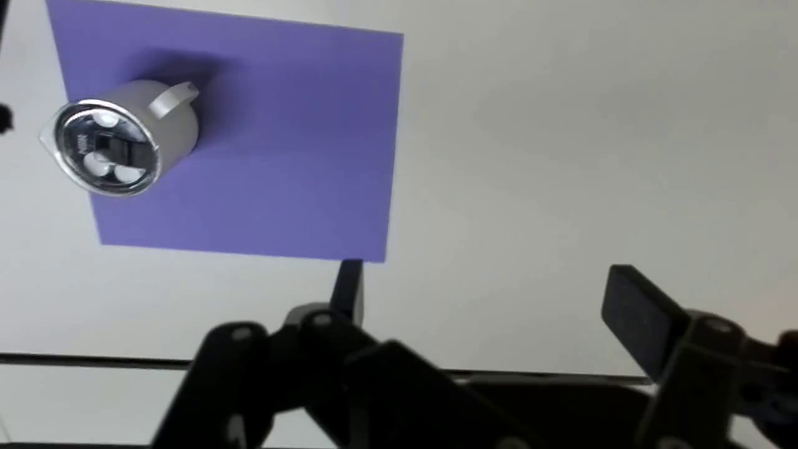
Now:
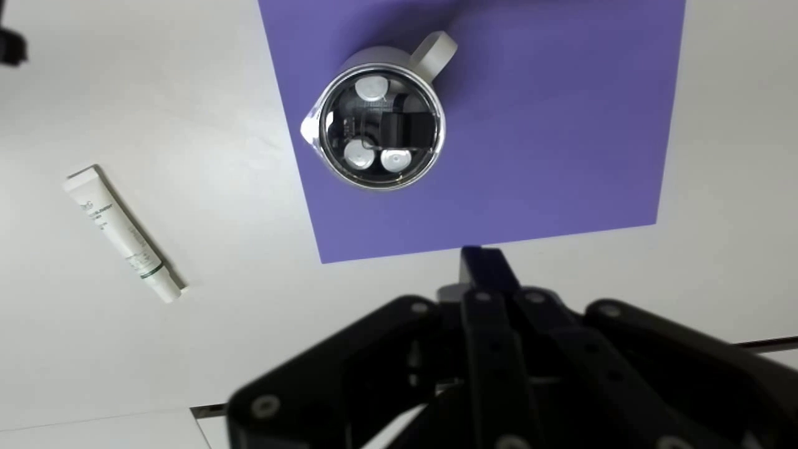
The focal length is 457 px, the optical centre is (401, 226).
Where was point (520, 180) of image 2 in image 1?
[274, 206]
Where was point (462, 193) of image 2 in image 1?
[226, 208]
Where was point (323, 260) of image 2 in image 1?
[103, 242]
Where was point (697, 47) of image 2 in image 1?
[408, 132]
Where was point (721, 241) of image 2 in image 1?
[435, 282]
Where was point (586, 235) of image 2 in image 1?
[329, 259]
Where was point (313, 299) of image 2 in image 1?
[92, 275]
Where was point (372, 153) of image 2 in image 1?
[106, 166]
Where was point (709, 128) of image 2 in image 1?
[421, 193]
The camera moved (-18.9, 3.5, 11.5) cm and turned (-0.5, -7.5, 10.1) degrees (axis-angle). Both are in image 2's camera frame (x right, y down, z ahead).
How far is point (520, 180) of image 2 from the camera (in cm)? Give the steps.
Match in image 1: (274, 206)
Lens distortion: small
Corrected for the turn = (274, 206) rotated by (0.5, 7.5, -10.1) degrees = (334, 219)
Parallax in x = 334 - 520 = -186 px
Pixels from centre = 334 - 401 = -67 px
Depth = (focal length * move right - pixels from centre * move ahead) / parallax = (457 * (-18.9) - (-67) * 11.5) / (-186) = (-8637.3 - (-770.5)) / (-186) = -7866.8 / (-186) = 42.3 cm
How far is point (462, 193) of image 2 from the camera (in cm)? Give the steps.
Match in image 1: (226, 208)
Lens distortion: small
Corrected for the turn = (226, 208) rotated by (0.5, 7.5, -10.1) degrees = (291, 229)
Parallax in x = 291 - 462 = -171 px
Pixels from centre = 291 - 401 = -110 px
Depth = (focal length * move right - pixels from centre * move ahead) / parallax = (457 * (-18.9) - (-110) * 11.5) / (-171) = (-8637.3 - (-1265)) / (-171) = -7372.3 / (-171) = 43.1 cm
